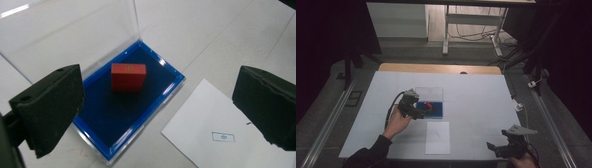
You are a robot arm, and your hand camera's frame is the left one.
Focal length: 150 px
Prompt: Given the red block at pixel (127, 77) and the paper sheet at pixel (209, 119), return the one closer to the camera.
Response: The red block is the nearer one.

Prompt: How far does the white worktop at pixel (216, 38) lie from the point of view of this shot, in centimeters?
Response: About 27.1 centimeters from the camera.

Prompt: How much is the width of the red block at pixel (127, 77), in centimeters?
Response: I'd put it at 3.3 centimeters.

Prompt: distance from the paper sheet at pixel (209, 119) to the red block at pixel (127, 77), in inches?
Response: It comes to 4.8 inches.

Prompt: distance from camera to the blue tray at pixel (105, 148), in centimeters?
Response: Roughly 14.6 centimeters from the viewpoint.

